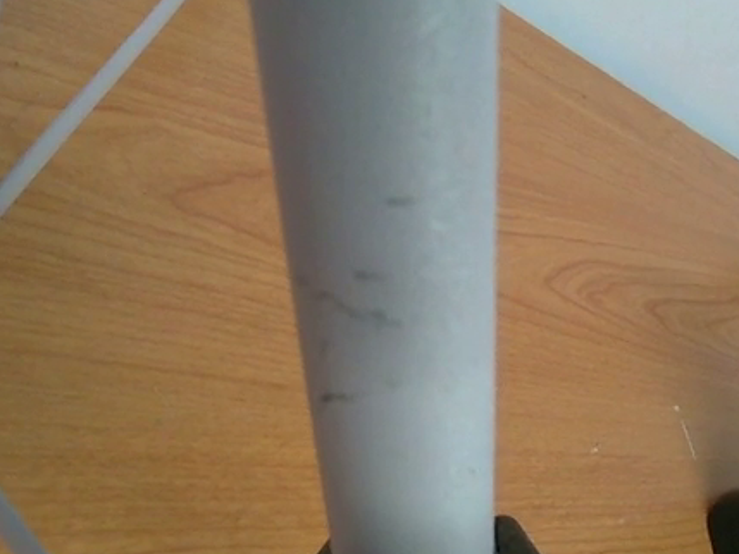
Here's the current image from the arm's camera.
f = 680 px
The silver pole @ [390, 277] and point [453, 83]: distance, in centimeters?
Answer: 1.3 centimeters
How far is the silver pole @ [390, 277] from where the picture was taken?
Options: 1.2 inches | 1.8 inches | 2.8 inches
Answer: 1.8 inches
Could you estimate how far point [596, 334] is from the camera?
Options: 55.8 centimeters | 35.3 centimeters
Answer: 35.3 centimeters
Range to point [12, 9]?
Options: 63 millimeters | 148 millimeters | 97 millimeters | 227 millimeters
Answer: 227 millimeters
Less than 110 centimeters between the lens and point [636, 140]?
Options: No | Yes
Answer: Yes
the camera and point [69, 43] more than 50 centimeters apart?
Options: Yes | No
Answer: No
